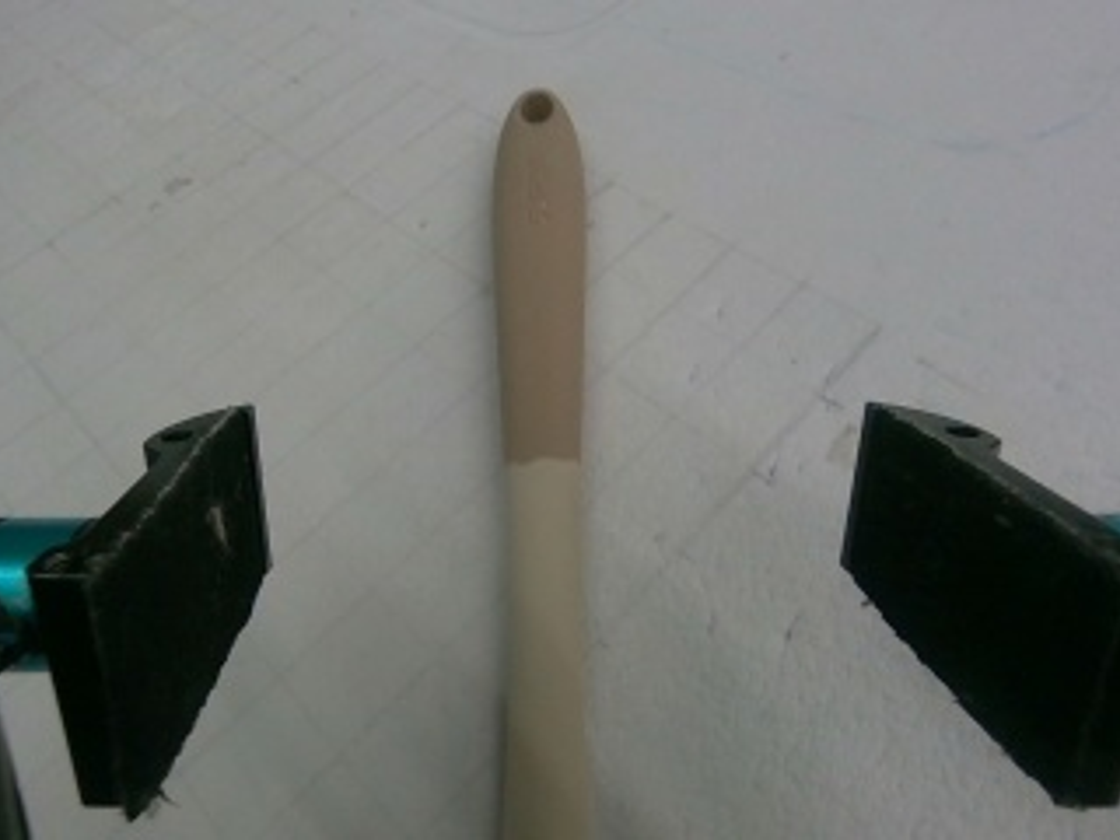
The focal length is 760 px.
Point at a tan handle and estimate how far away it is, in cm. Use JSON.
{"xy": [540, 169], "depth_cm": 19.6}
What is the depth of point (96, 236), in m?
0.225
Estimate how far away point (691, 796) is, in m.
0.126
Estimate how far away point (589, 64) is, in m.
0.235
